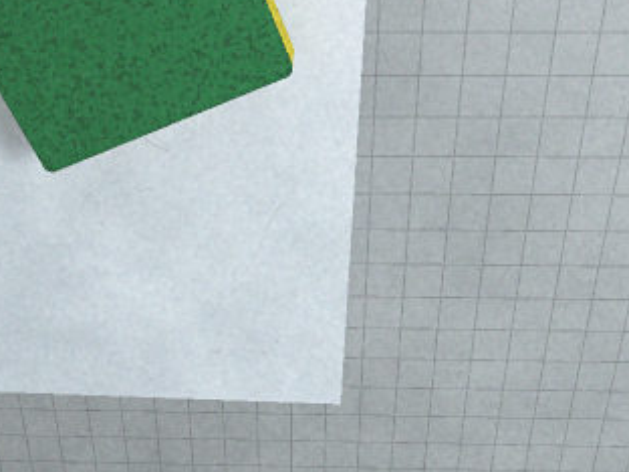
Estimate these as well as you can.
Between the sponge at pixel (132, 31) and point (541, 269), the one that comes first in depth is the sponge at pixel (132, 31).
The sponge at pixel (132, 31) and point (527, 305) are 22 centimetres apart.
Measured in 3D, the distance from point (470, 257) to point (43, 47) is 20 centimetres.
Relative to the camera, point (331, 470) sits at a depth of 44 centimetres.
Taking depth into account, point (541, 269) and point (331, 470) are 16 centimetres apart.
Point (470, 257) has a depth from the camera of 38 centimetres.
